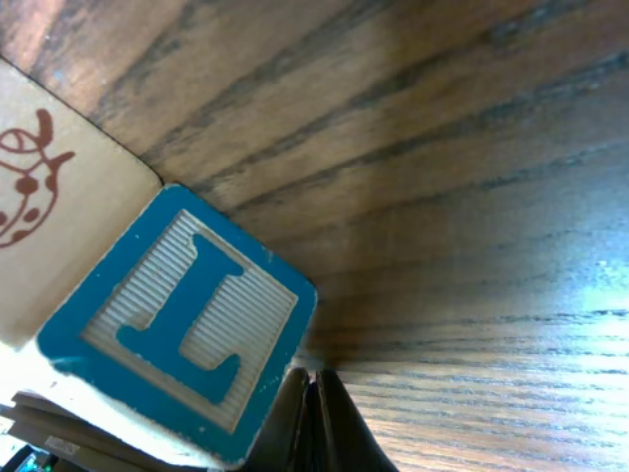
point [551, 447] observed depth (cm) = 8.0
proximity winner point [260, 142] vs point [399, 345] = point [260, 142]
depth at point [189, 180] (cm) = 6.2
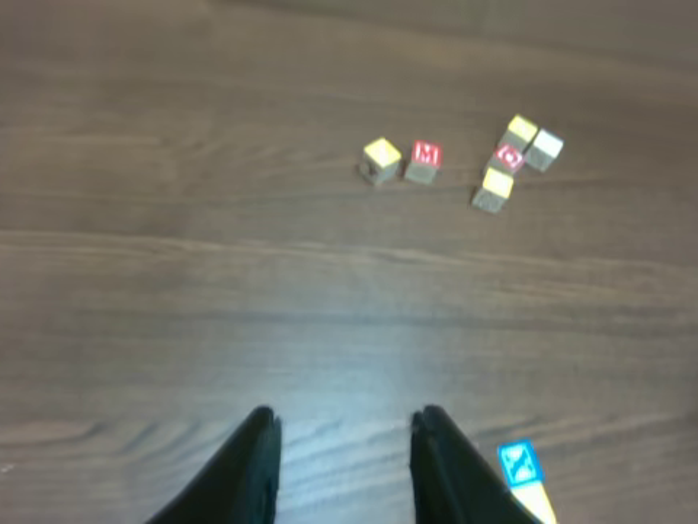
point [418, 31] observed depth (cm) = 66.4
proximity winner point [309, 277] vs point [185, 396] = point [185, 396]
depth at point [74, 216] (cm) = 42.1
